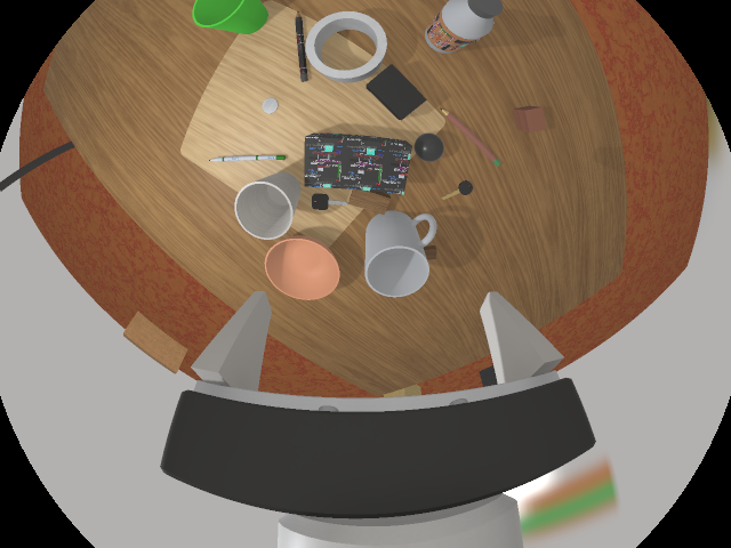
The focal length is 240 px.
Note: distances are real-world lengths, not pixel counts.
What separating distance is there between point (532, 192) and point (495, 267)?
17.7cm

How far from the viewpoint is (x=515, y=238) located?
0.409 m

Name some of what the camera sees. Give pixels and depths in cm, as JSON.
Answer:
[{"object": "key", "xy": [323, 201], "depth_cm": 37.2}, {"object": "ball", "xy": [428, 147], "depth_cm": 28.0}, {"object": "bottle", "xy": [460, 30], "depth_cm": 13.7}, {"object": "cup", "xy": [267, 206], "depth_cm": 35.5}, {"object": "block", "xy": [395, 93], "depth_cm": 23.4}, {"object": "box", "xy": [356, 162], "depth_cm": 28.3}]

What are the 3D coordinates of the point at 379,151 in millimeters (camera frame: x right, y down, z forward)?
(18, -154, 273)

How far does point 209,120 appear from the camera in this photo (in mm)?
274

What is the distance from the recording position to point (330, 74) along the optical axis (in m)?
0.217

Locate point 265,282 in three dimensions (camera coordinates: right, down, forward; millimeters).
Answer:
(-216, 19, 488)

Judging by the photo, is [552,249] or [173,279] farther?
[173,279]

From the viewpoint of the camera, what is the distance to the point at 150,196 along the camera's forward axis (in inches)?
13.61

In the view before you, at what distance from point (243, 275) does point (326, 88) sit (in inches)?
15.73

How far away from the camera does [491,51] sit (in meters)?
0.207

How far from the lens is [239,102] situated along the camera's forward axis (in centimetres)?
26.3

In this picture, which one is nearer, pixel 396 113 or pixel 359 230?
pixel 396 113

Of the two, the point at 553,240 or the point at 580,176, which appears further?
the point at 553,240

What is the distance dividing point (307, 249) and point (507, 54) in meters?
0.484

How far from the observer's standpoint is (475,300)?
0.516 m

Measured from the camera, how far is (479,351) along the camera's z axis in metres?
0.654

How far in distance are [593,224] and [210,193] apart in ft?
2.670
